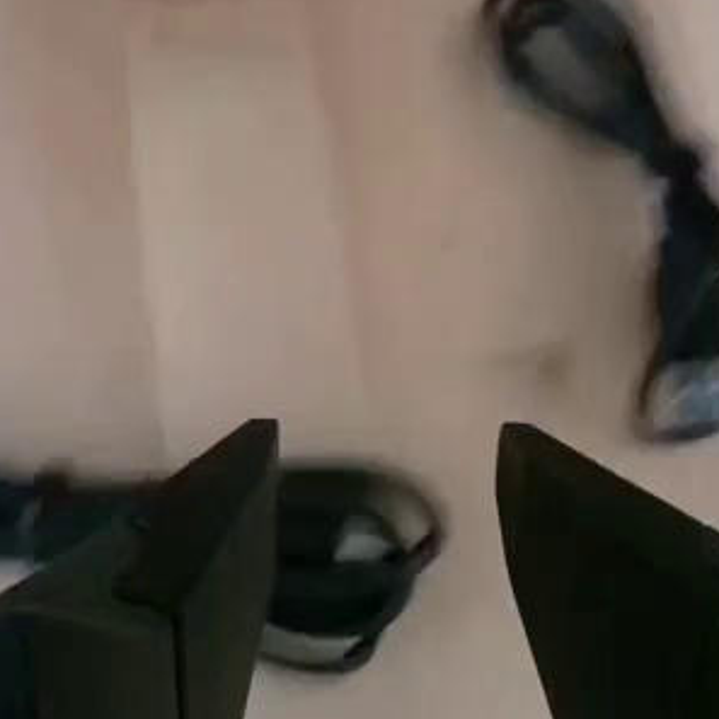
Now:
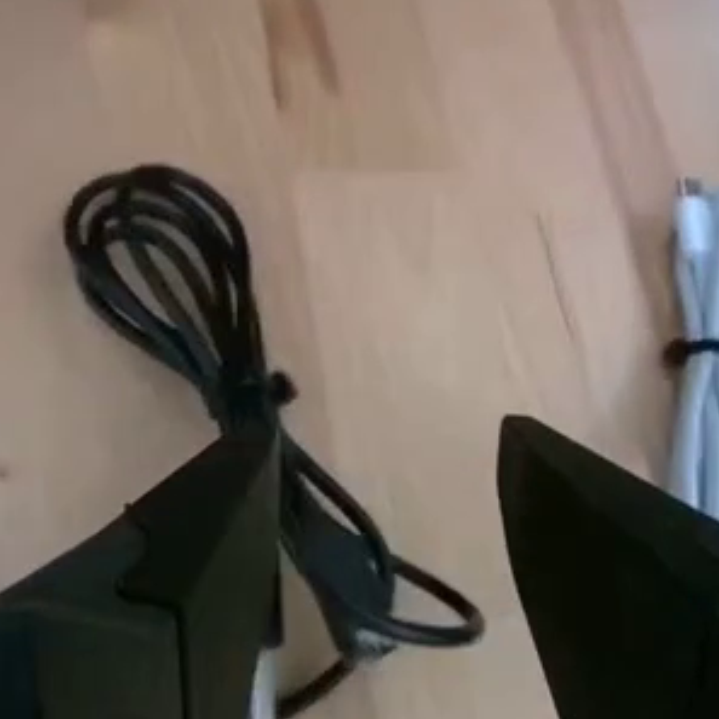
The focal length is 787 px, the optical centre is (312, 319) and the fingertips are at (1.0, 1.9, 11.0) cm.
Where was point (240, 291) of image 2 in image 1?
[643, 69]
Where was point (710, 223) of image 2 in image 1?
out of view
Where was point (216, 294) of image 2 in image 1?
[625, 75]
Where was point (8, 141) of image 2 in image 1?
out of view
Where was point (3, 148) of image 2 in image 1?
out of view
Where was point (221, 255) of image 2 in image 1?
[625, 40]
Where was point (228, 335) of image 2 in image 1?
[642, 110]
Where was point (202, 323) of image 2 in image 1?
[613, 102]
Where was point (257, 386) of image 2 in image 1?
[675, 153]
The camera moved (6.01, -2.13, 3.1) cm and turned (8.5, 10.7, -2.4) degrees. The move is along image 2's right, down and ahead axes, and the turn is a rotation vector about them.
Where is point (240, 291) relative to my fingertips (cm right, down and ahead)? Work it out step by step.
In image 1: (643, 69)
Lens distortion: small
With the camera's turn undone = (643, 69) rotated by (-8.5, -10.7, 2.4) degrees = (480, 213)
Shift in x = 480 − 240 = 240 px
Pixels from centre = 480 − 312 = 168 px
Depth = (focal length × move right − pixels from centre × move ahead) ÷ shift = (787 × 6.01 − 168 × 3.1) ÷ 240 = (4729.87 − 520.8) ÷ 240 = 4209.07 ÷ 240 = 17.5 cm
Right of the camera = (x − centre x) × depth ÷ focal length = (240 − 312) × 17.5 ÷ 787 = -1.6 cm
Down from the camera = (y − centre y) × depth ÷ focal length = (291 − 319) × 17.5 ÷ 787 = -0.6 cm
Offset = (right, down, depth) − fingertips = (-1.6, -0.6, 17.5) − (1.0, 1.9, 11.0) = (-2.6, -2.5, 6.5) cm
Would closing now pinch that exact spot? no
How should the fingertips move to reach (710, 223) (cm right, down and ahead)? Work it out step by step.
In image 1: out of view, so can't triangulate
Depth ≈ 21.4 cm
Right of the camera = (x − centre x) × depth ÷ focal length = (710 − 312) × 21.4 ÷ 787 = 10.8 cm
Down from the camera = (y − centre y) × depth ÷ focal length = (223 − 319) × 21.4 ÷ 787 = -2.6 cm
Offset = (right, down, depth) − fingertips = (10.8, -2.6, 21.4) − (1.0, 1.9, 11.0) = (9.8, -4.5, 10.4) cm
Would closing now pinch that exact spot? no
